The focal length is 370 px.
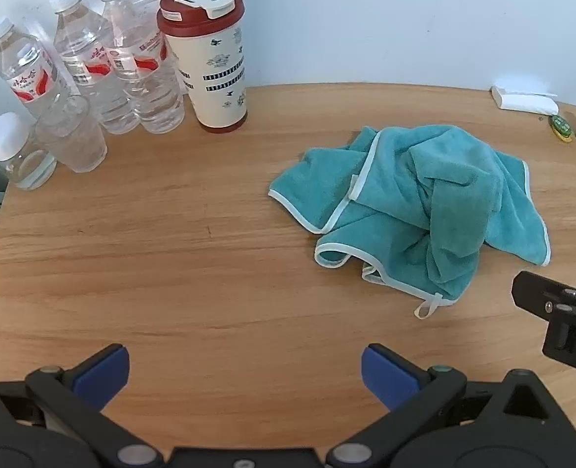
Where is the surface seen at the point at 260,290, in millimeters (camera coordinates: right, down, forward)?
(-27, 58, 370)

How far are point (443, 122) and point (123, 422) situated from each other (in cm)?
54.5

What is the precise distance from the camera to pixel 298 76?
488 mm

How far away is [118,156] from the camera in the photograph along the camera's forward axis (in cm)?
45.3

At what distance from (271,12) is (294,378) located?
1.351 feet

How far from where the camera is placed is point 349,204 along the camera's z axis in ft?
1.191

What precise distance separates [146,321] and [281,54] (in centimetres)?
37.5

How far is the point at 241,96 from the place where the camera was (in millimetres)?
424

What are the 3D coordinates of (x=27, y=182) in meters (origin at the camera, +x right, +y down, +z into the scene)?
(-0.368, -0.080, 0.422)

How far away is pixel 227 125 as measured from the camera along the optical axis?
0.452 meters

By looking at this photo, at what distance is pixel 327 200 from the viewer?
15.28 inches

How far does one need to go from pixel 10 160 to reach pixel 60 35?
18.6 cm

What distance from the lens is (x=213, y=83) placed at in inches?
14.84

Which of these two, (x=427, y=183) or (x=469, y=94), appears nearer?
(x=427, y=183)

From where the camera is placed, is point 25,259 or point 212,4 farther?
point 25,259

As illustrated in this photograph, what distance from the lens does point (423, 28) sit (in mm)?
410

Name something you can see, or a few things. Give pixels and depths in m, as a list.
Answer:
- teal towel (428, 201): 0.346 m
- red-lidded tumbler (209, 57): 0.343 m
- wooden table (171, 264): 0.383 m
